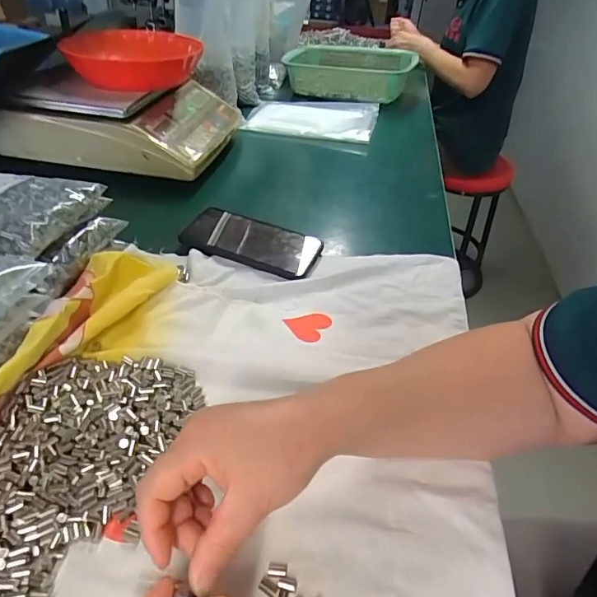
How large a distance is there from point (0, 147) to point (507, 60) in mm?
1223

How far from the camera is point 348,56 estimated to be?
108.3 cm

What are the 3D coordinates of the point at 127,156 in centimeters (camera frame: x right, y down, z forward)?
(-24.3, -20.2, 64.0)

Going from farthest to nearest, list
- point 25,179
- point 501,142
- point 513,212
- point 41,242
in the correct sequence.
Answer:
1. point 513,212
2. point 501,142
3. point 25,179
4. point 41,242

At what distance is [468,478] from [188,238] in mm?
391

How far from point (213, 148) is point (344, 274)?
1.112 ft

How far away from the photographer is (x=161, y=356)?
40.6 centimetres

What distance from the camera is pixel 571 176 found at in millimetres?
1736

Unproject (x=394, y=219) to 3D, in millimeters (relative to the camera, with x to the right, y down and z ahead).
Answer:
(130, -109, 629)

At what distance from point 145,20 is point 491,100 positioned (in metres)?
1.064

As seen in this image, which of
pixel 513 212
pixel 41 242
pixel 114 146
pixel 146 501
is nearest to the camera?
pixel 146 501

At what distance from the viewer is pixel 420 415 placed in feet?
0.954

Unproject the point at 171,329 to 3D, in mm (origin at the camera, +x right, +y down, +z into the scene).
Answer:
(-121, 29, 438)

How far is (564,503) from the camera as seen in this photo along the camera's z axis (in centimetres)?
51.1

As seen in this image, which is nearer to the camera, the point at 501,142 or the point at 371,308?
the point at 371,308

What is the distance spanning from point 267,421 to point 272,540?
0.096 meters

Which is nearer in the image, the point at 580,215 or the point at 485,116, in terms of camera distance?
the point at 485,116

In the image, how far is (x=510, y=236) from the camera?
1.808 m

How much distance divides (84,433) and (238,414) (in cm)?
15.3

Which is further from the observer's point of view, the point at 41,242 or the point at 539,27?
the point at 539,27

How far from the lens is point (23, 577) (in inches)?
10.71

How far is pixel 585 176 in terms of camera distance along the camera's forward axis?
1.760 m

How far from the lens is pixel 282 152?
82.5 cm
